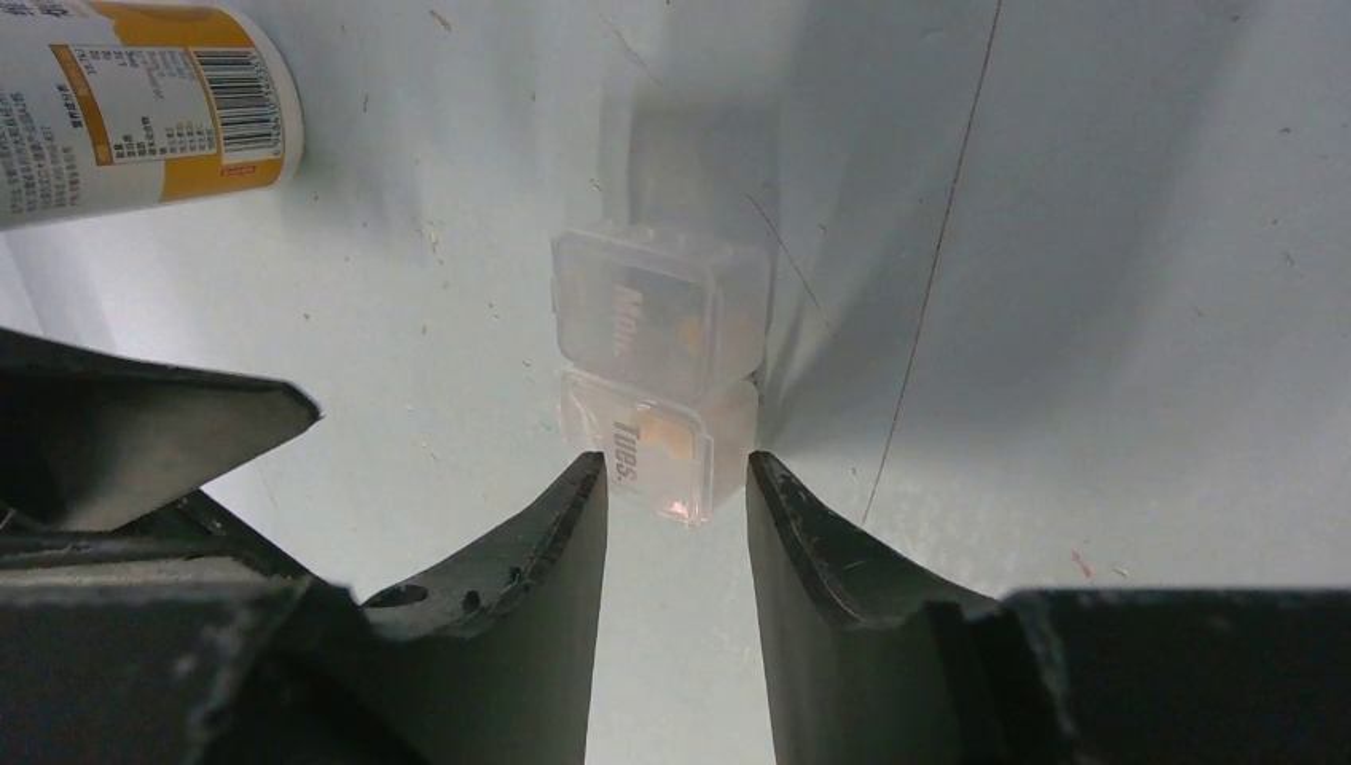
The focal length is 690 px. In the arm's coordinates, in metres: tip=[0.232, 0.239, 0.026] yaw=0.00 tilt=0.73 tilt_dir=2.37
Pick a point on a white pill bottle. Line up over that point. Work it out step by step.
White pill bottle: pixel (147, 88)
Spot straight below the gripper: (678, 464)
Error right in the picture ≈ -0.130 m
Error up in the picture ≈ 0.077 m
Picture right, in the arm's axes = (cos(yaw), sin(yaw)) = (cos(0.00), sin(0.00)) = (1.000, 0.000)
Picture up, in the arm's axes = (-sin(yaw), cos(yaw)) = (0.000, 1.000)
Move = error right * picture right + error up * picture up = -0.130 * (1.000, 0.000) + 0.077 * (0.000, 1.000) = (-0.130, 0.077) m
Goal = tip + move = (0.232, 0.239) + (-0.130, 0.077) = (0.102, 0.316) m
Distance to move = sqrt((-0.130)^2 + 0.077^2) = 0.151 m
Lined up already (within 0.02 m)? 0.151 >= 0.02, so no
